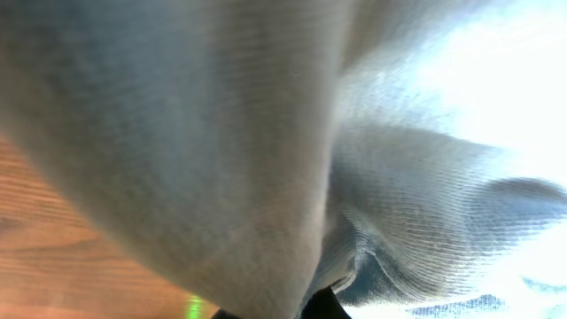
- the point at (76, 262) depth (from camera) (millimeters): 118
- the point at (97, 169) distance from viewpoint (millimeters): 70
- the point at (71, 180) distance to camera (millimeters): 74
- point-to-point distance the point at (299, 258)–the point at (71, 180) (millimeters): 63
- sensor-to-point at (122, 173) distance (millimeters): 70
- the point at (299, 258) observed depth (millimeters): 80
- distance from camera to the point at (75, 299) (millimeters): 158
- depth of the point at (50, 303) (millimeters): 167
